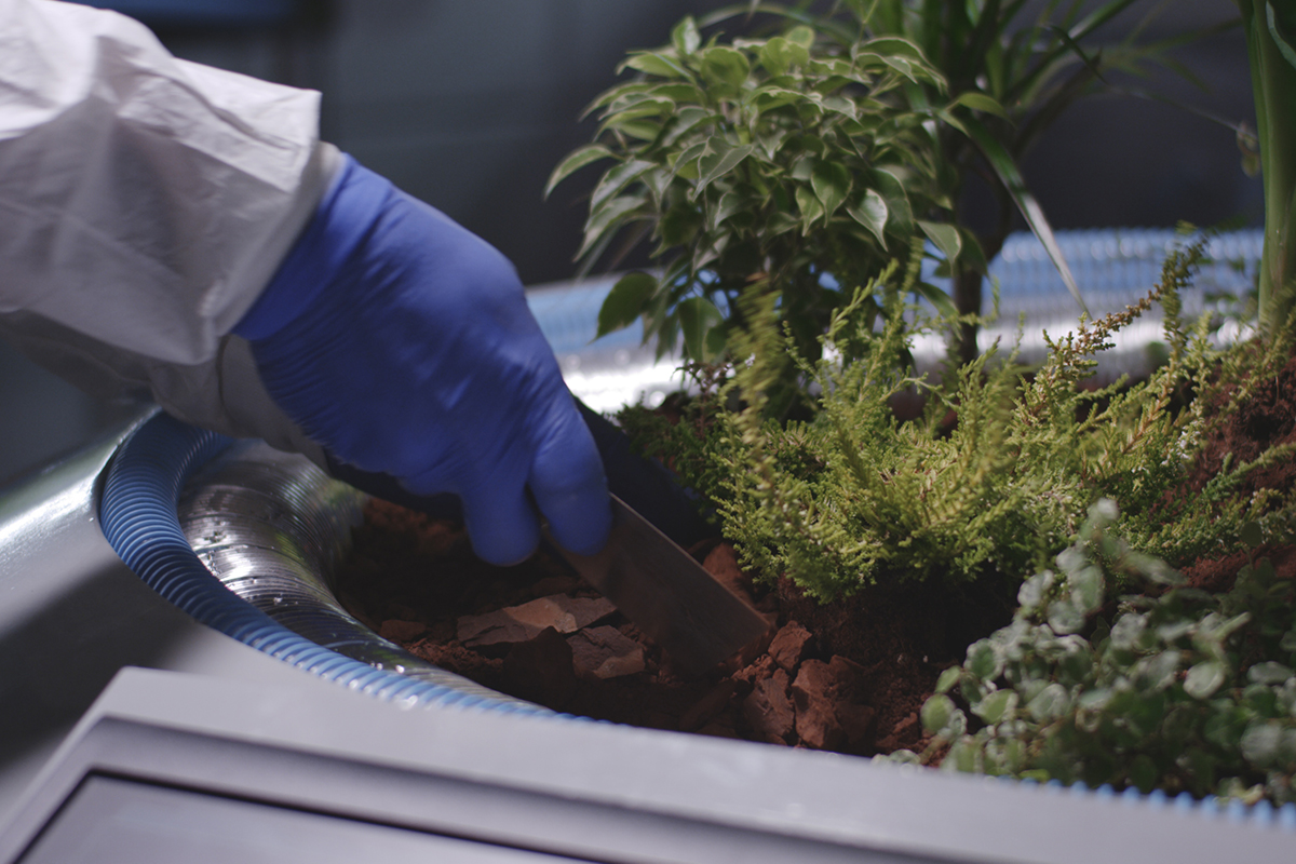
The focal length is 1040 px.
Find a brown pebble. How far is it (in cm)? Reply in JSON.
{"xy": [531, 621], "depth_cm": 37.0}
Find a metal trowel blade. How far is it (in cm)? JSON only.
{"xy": [667, 593], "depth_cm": 34.1}
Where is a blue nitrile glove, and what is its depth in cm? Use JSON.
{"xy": [429, 367], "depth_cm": 35.8}
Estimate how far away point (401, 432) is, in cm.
36.7
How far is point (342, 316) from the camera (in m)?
0.36
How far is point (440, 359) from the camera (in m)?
0.36
